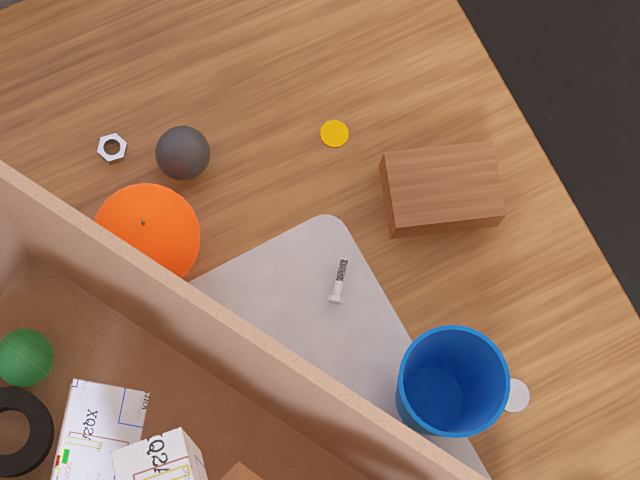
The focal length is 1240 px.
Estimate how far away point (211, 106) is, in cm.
92.6
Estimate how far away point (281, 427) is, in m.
0.866
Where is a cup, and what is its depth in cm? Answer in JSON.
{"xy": [452, 383], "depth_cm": 88.2}
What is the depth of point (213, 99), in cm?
92.7
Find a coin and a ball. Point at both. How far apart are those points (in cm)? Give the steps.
Coin: at (517, 396), depth ≈ 88.6 cm
Ball: at (25, 357), depth ≈ 82.5 cm
Offset in the image plane ≈ 34.0 cm
Depth offset = 88.6 − 82.5 = 6.1 cm
Distance = √(offset in the image plane² + depth offset²) = √(34.0² + 6.1²) = 34.5 cm
